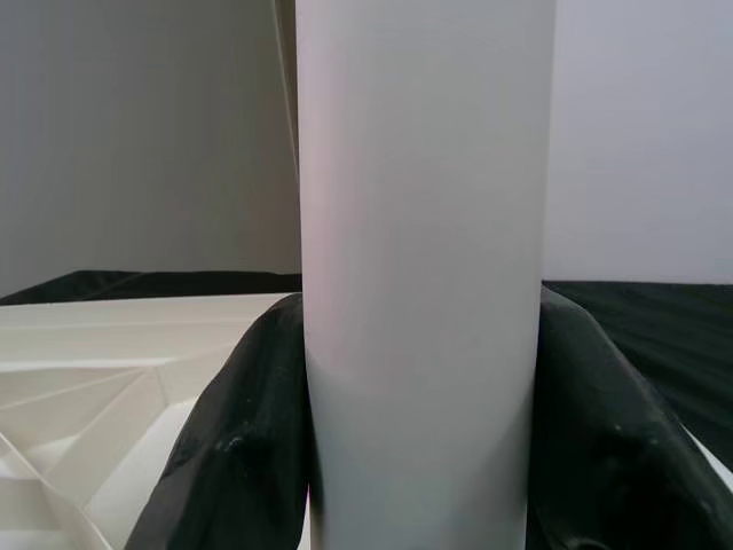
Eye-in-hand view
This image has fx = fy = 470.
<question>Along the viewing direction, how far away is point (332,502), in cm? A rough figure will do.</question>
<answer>7</answer>
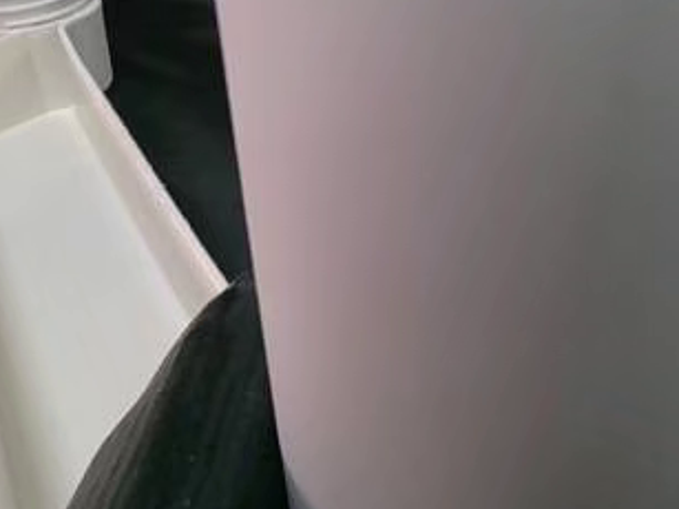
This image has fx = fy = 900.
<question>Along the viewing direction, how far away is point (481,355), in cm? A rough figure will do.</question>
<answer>5</answer>
